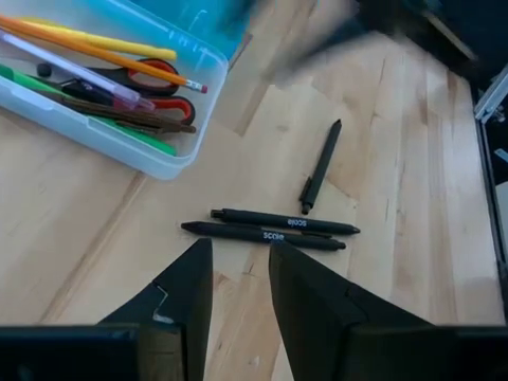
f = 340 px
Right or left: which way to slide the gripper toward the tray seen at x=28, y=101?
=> Left.
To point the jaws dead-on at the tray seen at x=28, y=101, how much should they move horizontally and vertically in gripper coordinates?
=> Left 4.9 inches / up 1.5 inches.
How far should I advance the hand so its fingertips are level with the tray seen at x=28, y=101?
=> 4.9 inches.
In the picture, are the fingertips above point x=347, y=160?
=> No.
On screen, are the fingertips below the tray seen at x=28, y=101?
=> Yes.
